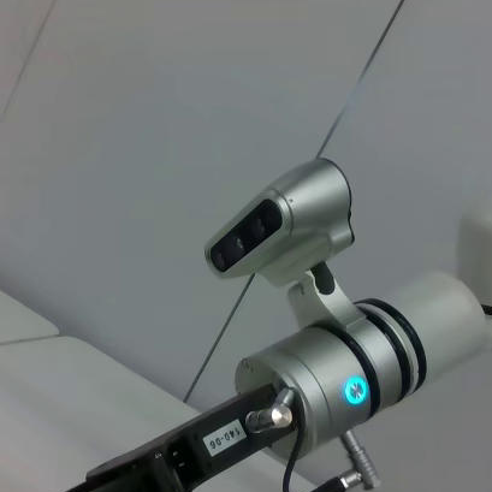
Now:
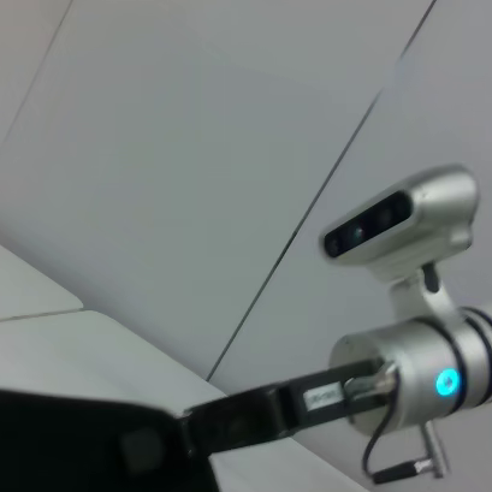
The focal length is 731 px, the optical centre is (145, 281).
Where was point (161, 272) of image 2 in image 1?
[136, 295]
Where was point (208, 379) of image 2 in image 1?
[186, 400]
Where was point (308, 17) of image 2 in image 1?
[268, 41]
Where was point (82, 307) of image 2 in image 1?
[57, 333]
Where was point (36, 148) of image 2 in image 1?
[7, 177]
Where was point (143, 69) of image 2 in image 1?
[110, 96]
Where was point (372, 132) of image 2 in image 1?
[334, 150]
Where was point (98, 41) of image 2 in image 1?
[64, 71]
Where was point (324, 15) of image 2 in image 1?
[283, 38]
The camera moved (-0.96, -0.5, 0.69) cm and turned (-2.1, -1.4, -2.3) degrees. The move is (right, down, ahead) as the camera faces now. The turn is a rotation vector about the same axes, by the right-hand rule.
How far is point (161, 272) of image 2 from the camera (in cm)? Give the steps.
Same point in image 1: (136, 295)
Lens distortion: small
Corrected for the turn = (136, 295) rotated by (2.1, 1.4, 2.3) degrees = (154, 268)
Parallax in x = 154 - 161 = -7 px, too small to triangulate
Estimated depth ≈ 88.3 cm
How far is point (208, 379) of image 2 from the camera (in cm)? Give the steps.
Same point in image 1: (186, 400)
Lens distortion: small
Corrected for the turn = (186, 400) rotated by (2.1, 1.4, 2.3) degrees = (199, 375)
Parallax in x = 199 - 208 = -9 px, too small to triangulate
Estimated depth ≈ 86.3 cm
